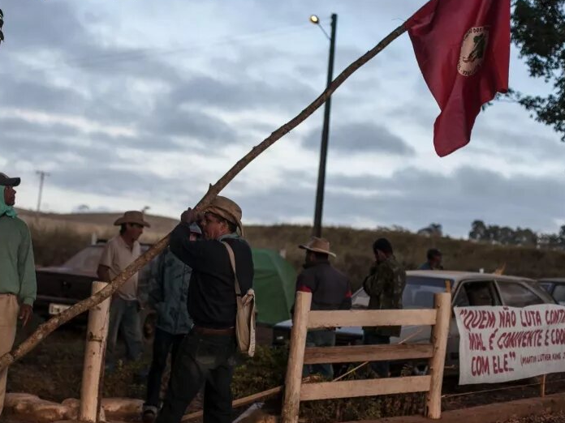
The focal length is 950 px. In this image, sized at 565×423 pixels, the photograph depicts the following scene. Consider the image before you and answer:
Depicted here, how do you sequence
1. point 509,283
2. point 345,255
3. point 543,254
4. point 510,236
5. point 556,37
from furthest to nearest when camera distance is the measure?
point 510,236, point 543,254, point 345,255, point 556,37, point 509,283

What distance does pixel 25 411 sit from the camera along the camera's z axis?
294 inches

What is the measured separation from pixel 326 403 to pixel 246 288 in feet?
8.07

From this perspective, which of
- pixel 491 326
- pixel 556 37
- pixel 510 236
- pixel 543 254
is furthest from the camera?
pixel 510 236

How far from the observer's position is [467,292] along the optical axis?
480 inches

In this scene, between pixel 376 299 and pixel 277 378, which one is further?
pixel 376 299

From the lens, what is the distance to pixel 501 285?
1276 centimetres

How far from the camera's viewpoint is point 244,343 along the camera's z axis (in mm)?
5965

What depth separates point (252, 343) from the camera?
6030 mm

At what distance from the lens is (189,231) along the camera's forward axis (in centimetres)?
593

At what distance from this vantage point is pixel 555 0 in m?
18.5

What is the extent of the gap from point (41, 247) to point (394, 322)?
28.8 meters

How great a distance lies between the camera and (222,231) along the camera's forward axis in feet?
20.1

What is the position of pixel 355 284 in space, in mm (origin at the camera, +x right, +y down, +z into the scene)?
(2230, 2234, 29329)

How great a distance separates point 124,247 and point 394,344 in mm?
2866

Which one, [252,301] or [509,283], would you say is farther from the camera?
[509,283]

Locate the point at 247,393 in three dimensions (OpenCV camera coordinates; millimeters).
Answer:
(-285, 1502, 7832)

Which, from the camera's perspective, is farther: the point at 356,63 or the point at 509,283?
the point at 509,283

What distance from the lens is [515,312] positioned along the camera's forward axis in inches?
391

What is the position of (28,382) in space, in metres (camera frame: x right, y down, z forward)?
(-2.57, 1.73, 9.50)

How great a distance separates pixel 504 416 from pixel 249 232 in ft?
167

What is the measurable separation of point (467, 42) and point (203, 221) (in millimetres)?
2696

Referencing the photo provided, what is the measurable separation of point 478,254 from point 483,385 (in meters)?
39.9
